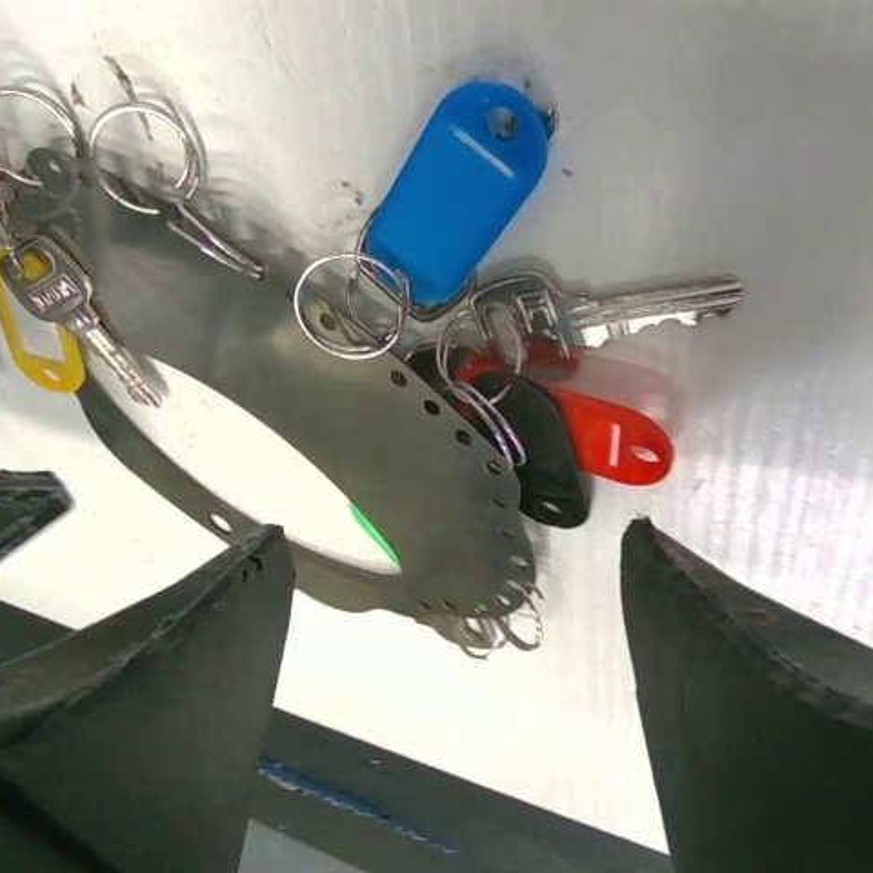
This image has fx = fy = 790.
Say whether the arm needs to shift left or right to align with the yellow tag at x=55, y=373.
left

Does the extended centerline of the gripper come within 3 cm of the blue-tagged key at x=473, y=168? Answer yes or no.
No.

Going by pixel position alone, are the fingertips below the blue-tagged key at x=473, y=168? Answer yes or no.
Yes.

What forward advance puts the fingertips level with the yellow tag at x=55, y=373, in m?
0.081

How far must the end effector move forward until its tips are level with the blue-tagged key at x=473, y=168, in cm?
4.0

